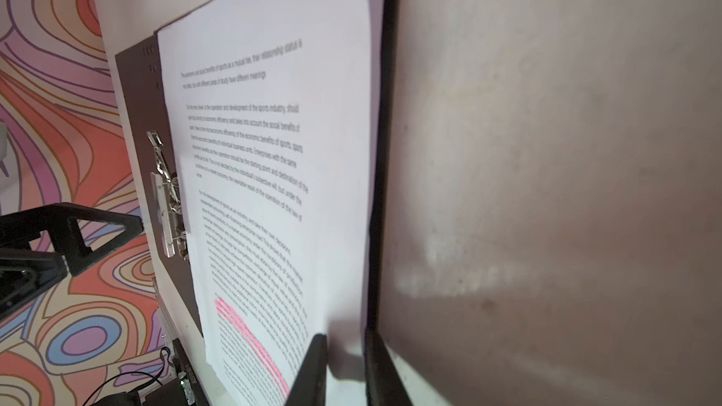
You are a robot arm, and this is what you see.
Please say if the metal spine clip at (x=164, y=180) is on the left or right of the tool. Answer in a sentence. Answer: Measured against the claw, the metal spine clip at (x=164, y=180) lies left.
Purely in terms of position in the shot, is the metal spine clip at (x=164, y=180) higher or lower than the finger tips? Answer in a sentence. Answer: In the shot, the metal spine clip at (x=164, y=180) appears higher than the finger tips.
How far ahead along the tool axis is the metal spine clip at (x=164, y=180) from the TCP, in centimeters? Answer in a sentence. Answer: The axial distance from the jaws to the metal spine clip at (x=164, y=180) is 15.0 cm.
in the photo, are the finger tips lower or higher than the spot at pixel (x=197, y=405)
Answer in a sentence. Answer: In the photo, the finger tips appear higher than the spot at pixel (x=197, y=405).
